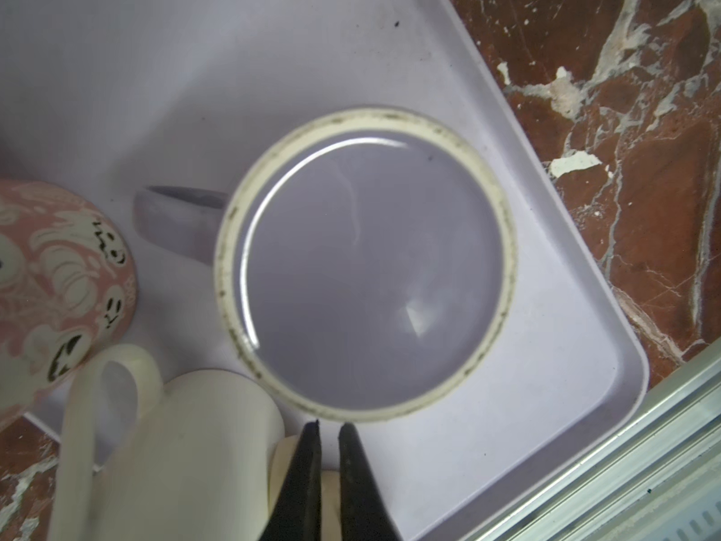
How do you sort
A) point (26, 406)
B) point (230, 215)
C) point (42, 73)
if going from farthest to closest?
point (42, 73) > point (26, 406) > point (230, 215)

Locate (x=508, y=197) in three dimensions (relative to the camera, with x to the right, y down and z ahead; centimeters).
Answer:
(7.6, -3.6, 16.5)

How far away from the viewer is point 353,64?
0.457 ft

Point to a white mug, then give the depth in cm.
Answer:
[194,445], 11.9 cm

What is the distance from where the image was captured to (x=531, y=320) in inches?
7.30

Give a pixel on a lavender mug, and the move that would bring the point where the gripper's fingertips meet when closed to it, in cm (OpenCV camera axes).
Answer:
(371, 262), offset (1.2, -5.2, -1.9)

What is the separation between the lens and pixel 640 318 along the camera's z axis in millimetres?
200

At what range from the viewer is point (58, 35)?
0.386 feet

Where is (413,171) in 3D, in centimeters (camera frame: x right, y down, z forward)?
(1.2, -2.1, 7.1)

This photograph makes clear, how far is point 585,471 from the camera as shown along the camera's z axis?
224 mm

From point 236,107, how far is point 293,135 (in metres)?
0.095

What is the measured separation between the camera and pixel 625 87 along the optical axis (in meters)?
0.165

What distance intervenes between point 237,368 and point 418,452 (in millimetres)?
124

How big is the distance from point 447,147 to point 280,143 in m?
0.036

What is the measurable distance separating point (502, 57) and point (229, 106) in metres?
0.132

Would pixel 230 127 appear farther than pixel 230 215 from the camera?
Yes

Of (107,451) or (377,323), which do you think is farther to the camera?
(107,451)

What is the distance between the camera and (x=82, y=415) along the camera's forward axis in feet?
0.335

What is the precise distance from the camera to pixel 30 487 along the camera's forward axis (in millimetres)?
165
